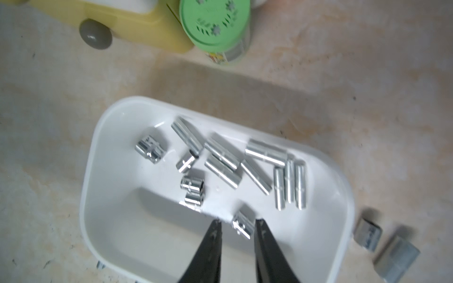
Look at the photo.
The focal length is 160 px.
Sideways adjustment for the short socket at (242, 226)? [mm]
right: 12 millimeters

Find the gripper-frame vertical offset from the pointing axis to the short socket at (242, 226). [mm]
down: 96 millimeters

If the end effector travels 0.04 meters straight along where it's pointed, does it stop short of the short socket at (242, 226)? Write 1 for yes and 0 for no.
1

